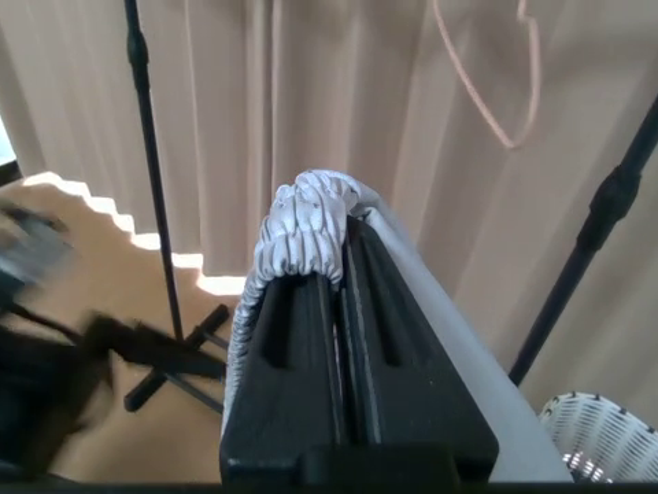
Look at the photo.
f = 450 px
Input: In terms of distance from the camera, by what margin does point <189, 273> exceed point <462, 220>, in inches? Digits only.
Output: 17.8
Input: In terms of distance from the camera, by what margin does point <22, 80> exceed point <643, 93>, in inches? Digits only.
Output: 18.5
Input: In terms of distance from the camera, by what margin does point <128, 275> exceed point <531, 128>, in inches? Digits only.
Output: 21.9
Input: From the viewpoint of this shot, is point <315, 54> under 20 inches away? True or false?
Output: False
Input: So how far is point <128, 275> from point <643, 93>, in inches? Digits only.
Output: 47.6
